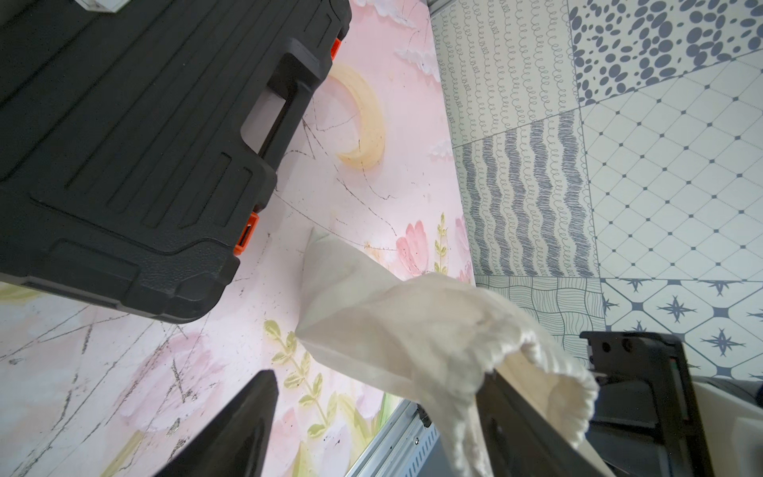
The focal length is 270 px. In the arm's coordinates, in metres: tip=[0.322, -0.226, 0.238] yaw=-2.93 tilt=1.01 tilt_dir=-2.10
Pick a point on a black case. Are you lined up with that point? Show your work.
Black case: pixel (136, 183)
Going straight down, the gripper lands at: (198, 327)
Error right in the picture ≈ -0.062 m
Error up in the picture ≈ 0.090 m
Picture right, in the arm's axes = (cos(yaw), sin(yaw)) = (cos(-2.93), sin(-2.93)) = (-0.978, -0.210)
Picture up, in the arm's axes = (-sin(yaw), cos(yaw)) = (0.210, -0.978)
Move = error right · picture right + error up · picture up = -0.062 · (-0.978, -0.210) + 0.090 · (0.210, -0.978) = (0.080, -0.075) m
Goal = tip + move = (0.322, -0.226) + (0.080, -0.075) = (0.402, -0.301) m
Length of the move = √(0.080² + (-0.075)²) = 0.110 m
Lined up (within 0.02 m)? 0.110 ≥ 0.02, so no
